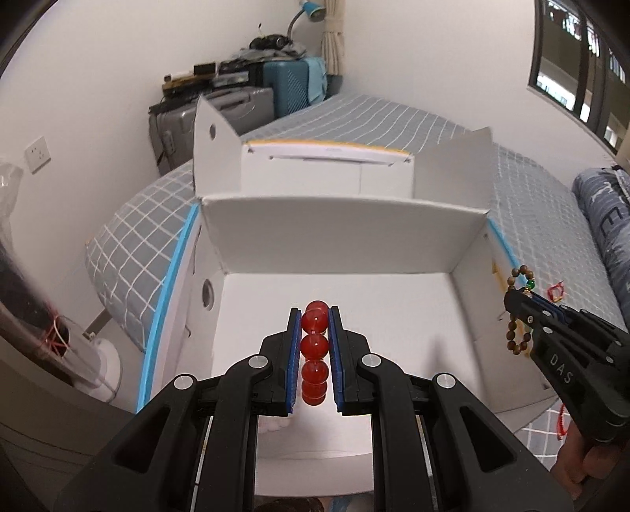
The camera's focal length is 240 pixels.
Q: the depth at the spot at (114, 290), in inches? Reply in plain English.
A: It's 11.4 in away.
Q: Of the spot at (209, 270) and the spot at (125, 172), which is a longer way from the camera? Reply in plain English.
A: The spot at (125, 172) is further away.
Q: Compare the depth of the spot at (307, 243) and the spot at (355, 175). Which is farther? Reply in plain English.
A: The spot at (355, 175) is farther.
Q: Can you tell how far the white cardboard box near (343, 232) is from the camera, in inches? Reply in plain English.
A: I'd estimate 10.2 in.
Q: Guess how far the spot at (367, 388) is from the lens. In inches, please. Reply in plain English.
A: Around 2.6 in.
